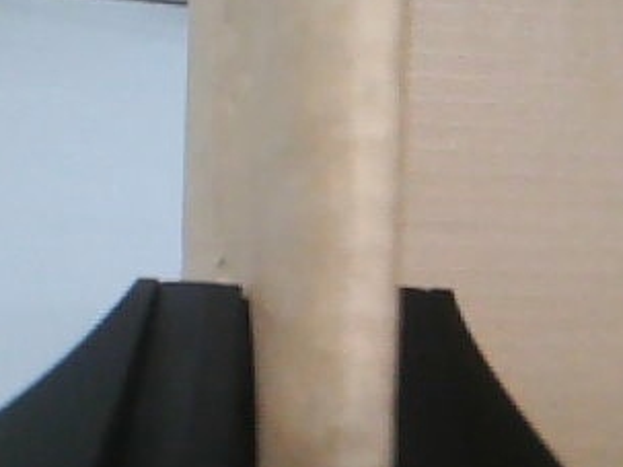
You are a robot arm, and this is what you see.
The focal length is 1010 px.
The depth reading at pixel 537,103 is 340 mm.
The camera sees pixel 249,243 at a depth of 122 mm.
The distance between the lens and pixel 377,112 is 98 mm.
